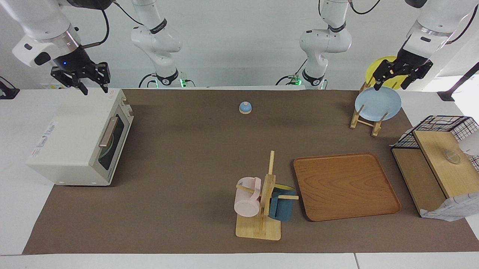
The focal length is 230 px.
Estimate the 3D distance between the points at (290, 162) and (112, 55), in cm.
156.6
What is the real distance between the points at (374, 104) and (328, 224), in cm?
60.3
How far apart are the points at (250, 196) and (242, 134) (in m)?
0.432
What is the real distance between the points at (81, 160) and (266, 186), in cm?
60.8
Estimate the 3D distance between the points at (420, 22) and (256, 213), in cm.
65.7
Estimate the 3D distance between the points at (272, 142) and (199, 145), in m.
0.335
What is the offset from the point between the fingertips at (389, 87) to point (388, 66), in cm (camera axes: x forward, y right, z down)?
-9.2, -6.1, -4.2
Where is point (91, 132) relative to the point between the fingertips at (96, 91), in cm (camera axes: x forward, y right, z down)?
11.7, -9.0, 12.3
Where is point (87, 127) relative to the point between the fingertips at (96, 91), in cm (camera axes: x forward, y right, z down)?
12.7, -11.0, 10.8
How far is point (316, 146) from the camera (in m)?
1.043
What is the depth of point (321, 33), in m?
1.104
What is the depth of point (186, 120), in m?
1.123
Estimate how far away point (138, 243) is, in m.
0.797
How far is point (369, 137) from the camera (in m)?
1.076
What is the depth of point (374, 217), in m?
0.860
